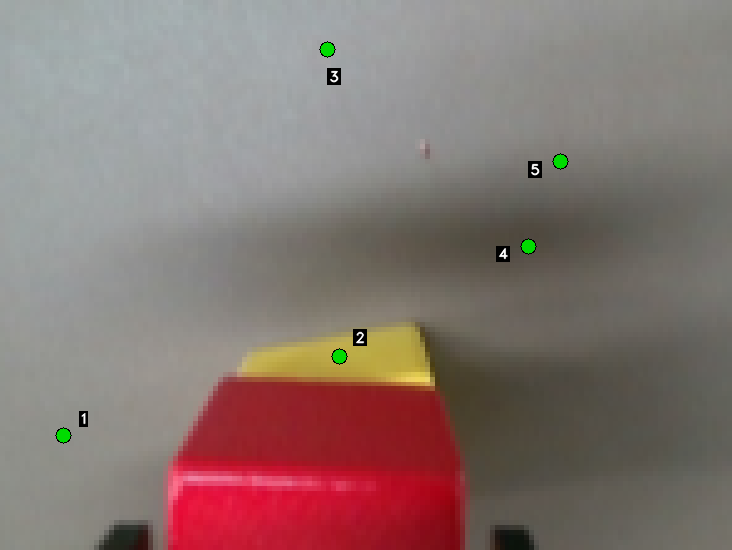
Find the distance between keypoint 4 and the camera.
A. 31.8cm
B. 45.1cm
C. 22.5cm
C.
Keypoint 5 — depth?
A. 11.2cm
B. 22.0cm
B.
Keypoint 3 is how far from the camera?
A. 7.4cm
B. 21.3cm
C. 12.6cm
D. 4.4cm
B.
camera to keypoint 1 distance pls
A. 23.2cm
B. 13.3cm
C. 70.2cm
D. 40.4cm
A.
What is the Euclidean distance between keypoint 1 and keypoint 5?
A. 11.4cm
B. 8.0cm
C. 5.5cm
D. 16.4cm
D.
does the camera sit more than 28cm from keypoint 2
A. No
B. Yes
A.
